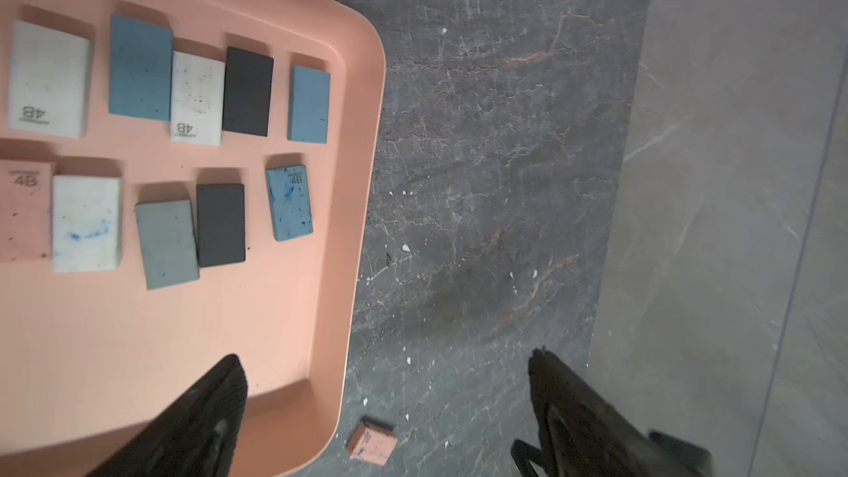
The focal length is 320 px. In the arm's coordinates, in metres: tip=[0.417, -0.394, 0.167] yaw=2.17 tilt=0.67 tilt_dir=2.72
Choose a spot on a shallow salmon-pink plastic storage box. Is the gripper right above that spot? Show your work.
Shallow salmon-pink plastic storage box: pixel (154, 342)
Where the gripper would land: (270, 252)
Gap right in the image ≈ -0.065 m
Gap up in the image ≈ -0.040 m
Image right, in the arm's axes = (cos(yaw), sin(yaw)) = (cos(2.17), sin(2.17)) = (-0.564, 0.826)
Image up, in the arm's axes = (-sin(yaw), cos(yaw)) = (-0.826, -0.564)
Move = gap right * image right + gap up * image up = -0.065 * (-0.564, 0.826) + (-0.040) * (-0.826, -0.564) = (0.070, -0.031) m
New position = tip + move = (0.417, -0.394) + (0.070, -0.031) = (0.487, -0.425) m
Distance to move = sqrt(0.070^2 + (-0.031)^2) = 0.077 m
Lined up (within 0.02 m)? 0.077 >= 0.02, so no
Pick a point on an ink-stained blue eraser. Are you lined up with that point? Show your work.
Ink-stained blue eraser: pixel (289, 204)
Where the gripper would land: (270, 252)
Gap right in the image ≈ 0.011 m
Gap up in the image ≈ 0.030 m
Image right, in the arm's axes = (cos(yaw), sin(yaw)) = (cos(2.17), sin(2.17)) = (-0.564, 0.826)
Image up, in the arm's axes = (-sin(yaw), cos(yaw)) = (-0.826, -0.564)
Move = gap right * image right + gap up * image up = 0.011 * (-0.564, 0.826) + 0.030 * (-0.826, -0.564) = (-0.031, -0.008) m
New position = tip + move = (0.417, -0.394) + (-0.031, -0.008) = (0.386, -0.402) m
Distance to move = sqrt((-0.031)^2 + (-0.008)^2) = 0.032 m
Lined up (within 0.02 m)? 0.032 >= 0.02, so no
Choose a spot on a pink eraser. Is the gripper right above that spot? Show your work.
Pink eraser: pixel (10, 210)
Where the gripper would land: (270, 252)
Gap right in the image ≈ -0.109 m
Gap up in the image ≈ 0.038 m
Image right, in the arm's axes = (cos(yaw), sin(yaw)) = (cos(2.17), sin(2.17)) = (-0.564, 0.826)
Image up, in the arm's axes = (-sin(yaw), cos(yaw)) = (-0.826, -0.564)
Move = gap right * image right + gap up * image up = -0.109 * (-0.564, 0.826) + 0.038 * (-0.826, -0.564) = (0.030, -0.111) m
New position = tip + move = (0.417, -0.394) + (0.030, -0.111) = (0.447, -0.505) m
Distance to move = sqrt(0.030^2 + (-0.111)^2) = 0.115 m
Lined up (within 0.02 m)? 0.115 >= 0.02, so no
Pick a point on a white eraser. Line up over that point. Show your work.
White eraser: pixel (48, 78)
Where the gripper would land: (270, 252)
Gap right in the image ≈ -0.092 m
Gap up in the image ≈ 0.092 m
Image right, in the arm's axes = (cos(yaw), sin(yaw)) = (cos(2.17), sin(2.17)) = (-0.564, 0.826)
Image up, in the arm's axes = (-sin(yaw), cos(yaw)) = (-0.826, -0.564)
Move = gap right * image right + gap up * image up = -0.092 * (-0.564, 0.826) + 0.092 * (-0.826, -0.564) = (-0.024, -0.128) m
New position = tip + move = (0.417, -0.394) + (-0.024, -0.128) = (0.393, -0.522) m
Distance to move = sqrt((-0.024)^2 + (-0.128)^2) = 0.130 m
Lined up before moving (within 0.02 m)? 0.130 >= 0.02, so no
